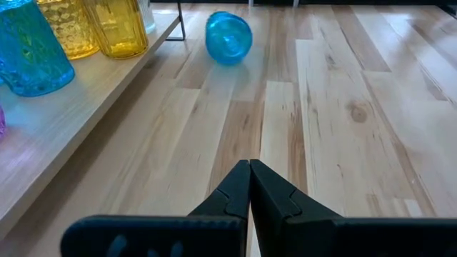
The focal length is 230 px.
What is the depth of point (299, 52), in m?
0.38
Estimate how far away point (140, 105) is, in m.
0.30
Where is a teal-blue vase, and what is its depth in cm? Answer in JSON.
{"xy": [37, 71], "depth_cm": 23.4}
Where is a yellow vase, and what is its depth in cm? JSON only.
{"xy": [113, 14], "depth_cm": 26.7}
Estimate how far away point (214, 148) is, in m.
0.24
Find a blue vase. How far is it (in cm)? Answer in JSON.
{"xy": [229, 33], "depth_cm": 32.5}
